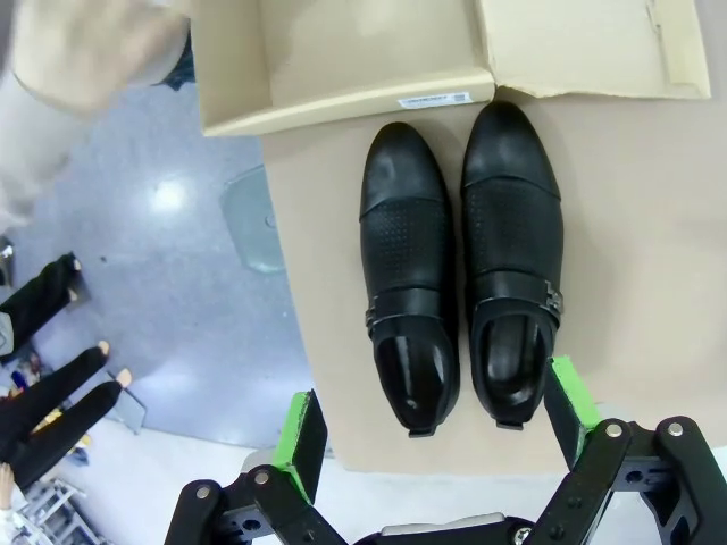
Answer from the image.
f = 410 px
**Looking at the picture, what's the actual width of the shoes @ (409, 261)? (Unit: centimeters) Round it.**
About 8 cm.

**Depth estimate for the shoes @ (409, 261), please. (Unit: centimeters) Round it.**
About 33 cm.

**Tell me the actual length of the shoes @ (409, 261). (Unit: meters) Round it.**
About 0.28 m.

